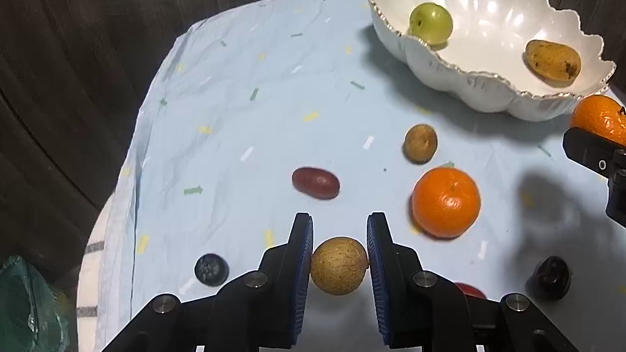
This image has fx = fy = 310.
Q: Which side of the frame, right or left, holds the blueberry?
A: left
Q: In pixel coordinates where y counts downward from the top row, which of the blueberry or the dark red oval fruit seen at column 315, row 182 has the smaller y value?
A: the dark red oval fruit
Q: Which image direction, left or right, takes a centred tool toward the blueberry?
A: left
Q: From the camera's view, would pushing the brown round fruit seen at column 420, row 142 on its left side make it slide toward the dark red oval fruit seen at column 315, row 182?
A: no
Q: After a horizontal mirror of the image, is the brown round fruit seen at column 420, row 142 found to the left or right of the dark red oval fruit seen at column 315, row 182?
A: left
